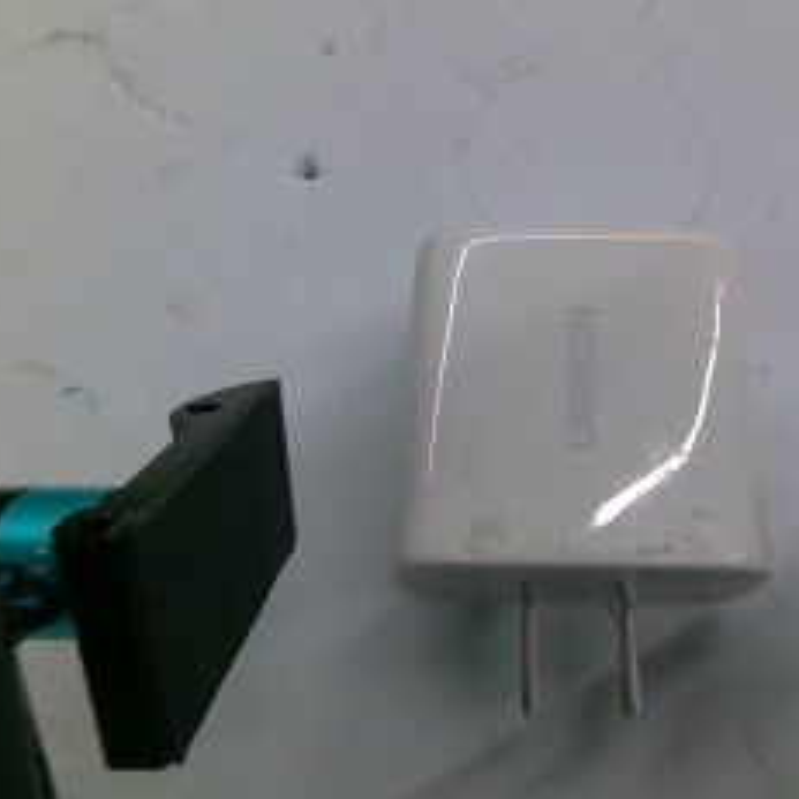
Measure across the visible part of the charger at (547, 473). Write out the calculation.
Actual size: about 4.2 cm
Edges: (409, 473), (755, 473)
Apparent size = 755 - 409 = 346 px
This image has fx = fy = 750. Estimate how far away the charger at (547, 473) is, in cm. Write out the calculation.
Depth = focal length * actual size / apparent size = 750 * 4.2 / 346 = 9.1 cm
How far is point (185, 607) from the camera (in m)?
0.071
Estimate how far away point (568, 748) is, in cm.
10.3
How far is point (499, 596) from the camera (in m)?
0.098
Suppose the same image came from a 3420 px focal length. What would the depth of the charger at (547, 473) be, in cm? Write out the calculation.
Depth = focal length * actual size / apparent size = 3420 * 4.2 / 346 = 41.5 cm
